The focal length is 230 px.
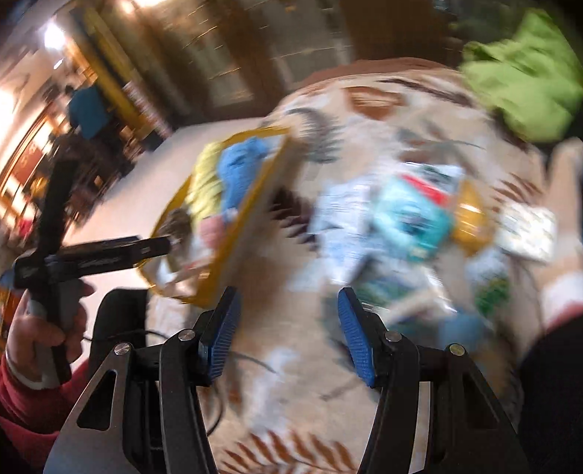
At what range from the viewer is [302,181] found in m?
0.321

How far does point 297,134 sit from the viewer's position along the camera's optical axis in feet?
1.265

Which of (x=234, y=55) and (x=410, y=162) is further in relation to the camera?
(x=234, y=55)

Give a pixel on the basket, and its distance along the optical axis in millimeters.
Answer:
[250, 214], 276 millimeters

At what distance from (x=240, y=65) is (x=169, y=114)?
4.954 ft

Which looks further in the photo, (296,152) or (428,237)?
(296,152)

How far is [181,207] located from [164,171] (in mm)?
1629

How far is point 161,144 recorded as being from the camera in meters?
2.195

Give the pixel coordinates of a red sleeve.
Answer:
(26,404)

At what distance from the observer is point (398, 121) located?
0.312 metres

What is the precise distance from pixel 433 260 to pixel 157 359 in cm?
24.1

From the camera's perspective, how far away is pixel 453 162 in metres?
0.245

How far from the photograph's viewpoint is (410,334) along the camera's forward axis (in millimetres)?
172

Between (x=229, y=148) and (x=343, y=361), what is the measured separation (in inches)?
13.48

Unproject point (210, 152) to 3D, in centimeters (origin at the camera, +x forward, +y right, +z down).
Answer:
(35.7, -13.9, -14.5)

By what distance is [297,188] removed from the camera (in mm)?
319

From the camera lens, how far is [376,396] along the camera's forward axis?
0.523 ft

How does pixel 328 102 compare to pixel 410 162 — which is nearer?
pixel 410 162

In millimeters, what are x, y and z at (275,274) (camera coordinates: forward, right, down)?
(261, -19, 43)
